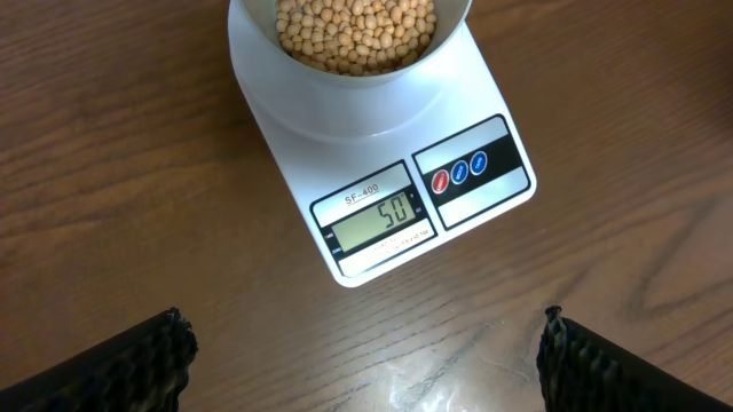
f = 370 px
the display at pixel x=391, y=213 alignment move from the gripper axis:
1.4 centimetres to the right, 3.8 centimetres down
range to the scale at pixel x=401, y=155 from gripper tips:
16.0 centimetres
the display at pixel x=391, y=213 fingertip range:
14.9 centimetres
